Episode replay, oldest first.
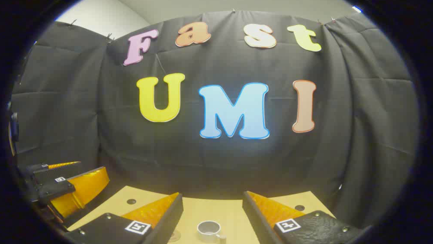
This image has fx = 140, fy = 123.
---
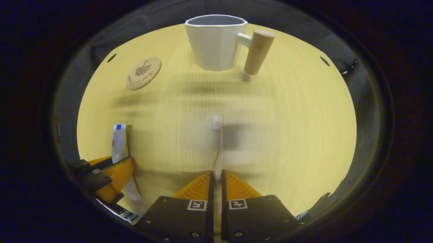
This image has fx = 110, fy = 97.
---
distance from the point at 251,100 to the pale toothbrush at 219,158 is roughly 108 millimeters
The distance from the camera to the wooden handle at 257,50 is 85 millimeters.
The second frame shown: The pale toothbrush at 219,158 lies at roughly 145 millimeters from the camera.
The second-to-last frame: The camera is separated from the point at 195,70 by 693 millimeters.
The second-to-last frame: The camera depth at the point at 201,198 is 721 millimeters.
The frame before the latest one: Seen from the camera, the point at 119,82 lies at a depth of 737 millimeters.
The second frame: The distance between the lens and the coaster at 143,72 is 163 millimeters.
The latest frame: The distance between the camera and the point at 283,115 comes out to 153 millimeters.
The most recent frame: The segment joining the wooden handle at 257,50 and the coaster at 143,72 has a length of 214 millimeters.
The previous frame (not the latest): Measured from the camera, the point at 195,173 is 720 millimeters away.
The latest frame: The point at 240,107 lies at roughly 156 millimeters from the camera.
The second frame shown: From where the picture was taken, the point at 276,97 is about 157 millimeters away.
